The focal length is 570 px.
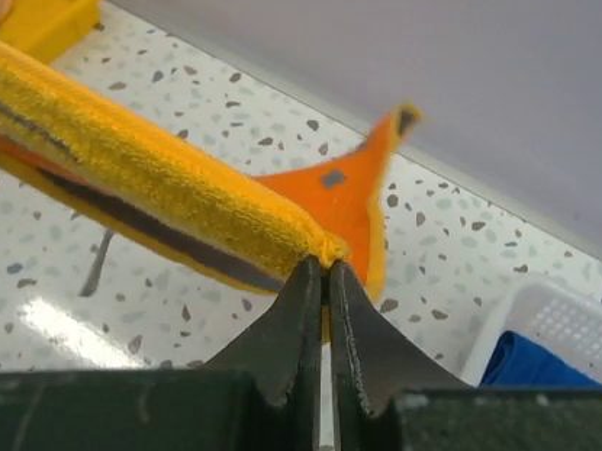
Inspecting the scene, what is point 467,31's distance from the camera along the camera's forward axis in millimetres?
592

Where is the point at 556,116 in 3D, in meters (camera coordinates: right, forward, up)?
(0.284, 0.615, 0.121)

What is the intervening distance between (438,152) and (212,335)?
37.6cm

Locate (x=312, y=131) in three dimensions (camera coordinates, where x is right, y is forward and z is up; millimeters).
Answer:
(16, 750, 124)

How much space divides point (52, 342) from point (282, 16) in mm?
462

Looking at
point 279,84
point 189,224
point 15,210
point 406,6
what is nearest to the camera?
point 189,224

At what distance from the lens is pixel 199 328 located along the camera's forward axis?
0.612 meters

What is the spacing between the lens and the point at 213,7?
2.528 ft

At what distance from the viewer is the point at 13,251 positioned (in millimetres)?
633

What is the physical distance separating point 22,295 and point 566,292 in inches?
21.95

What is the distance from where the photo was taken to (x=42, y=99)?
0.492ft

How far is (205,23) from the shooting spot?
31.55 inches

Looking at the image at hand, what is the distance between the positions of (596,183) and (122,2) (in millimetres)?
692

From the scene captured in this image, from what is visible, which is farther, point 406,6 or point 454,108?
point 454,108

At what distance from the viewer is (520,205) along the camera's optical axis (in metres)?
0.727

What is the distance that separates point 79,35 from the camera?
2.537ft

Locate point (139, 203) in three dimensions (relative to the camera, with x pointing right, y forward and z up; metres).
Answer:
(-0.042, 0.153, 0.006)

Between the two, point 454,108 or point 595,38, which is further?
point 454,108

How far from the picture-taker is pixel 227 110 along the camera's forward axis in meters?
0.752

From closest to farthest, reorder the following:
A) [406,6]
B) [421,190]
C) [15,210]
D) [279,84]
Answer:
[406,6] < [15,210] < [421,190] < [279,84]

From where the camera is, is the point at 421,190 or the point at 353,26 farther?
the point at 421,190

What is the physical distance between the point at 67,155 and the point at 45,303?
1.672 feet

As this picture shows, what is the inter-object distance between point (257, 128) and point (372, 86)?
158 millimetres
